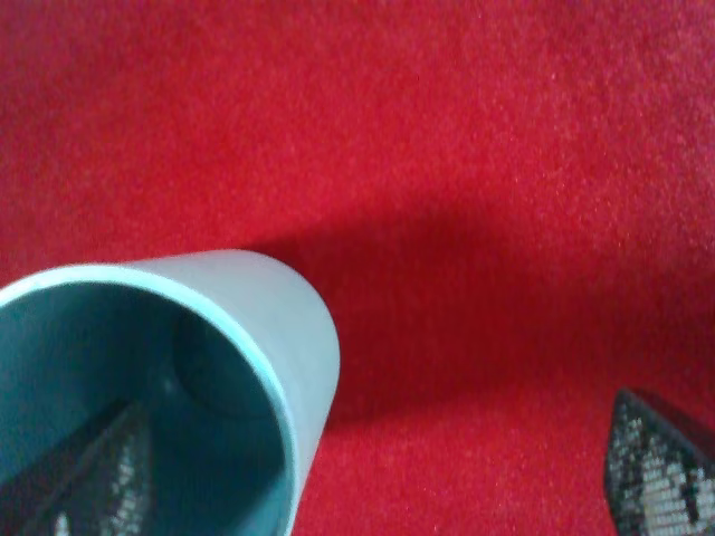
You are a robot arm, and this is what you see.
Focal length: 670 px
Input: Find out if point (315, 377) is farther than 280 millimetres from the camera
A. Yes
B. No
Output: B
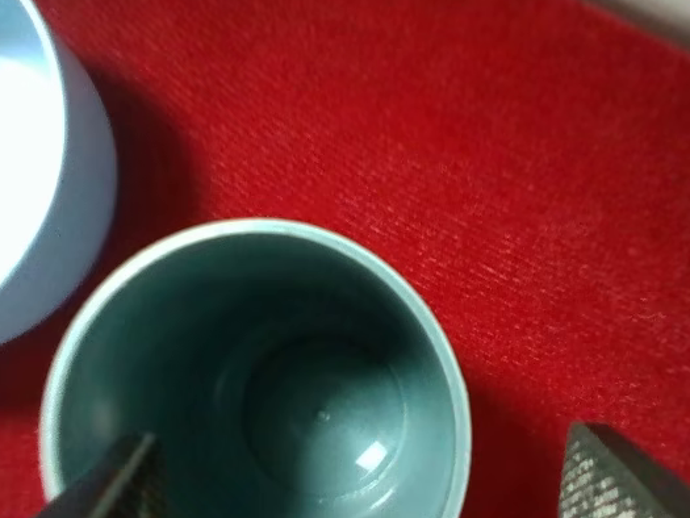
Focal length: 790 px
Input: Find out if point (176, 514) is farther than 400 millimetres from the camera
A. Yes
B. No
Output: B
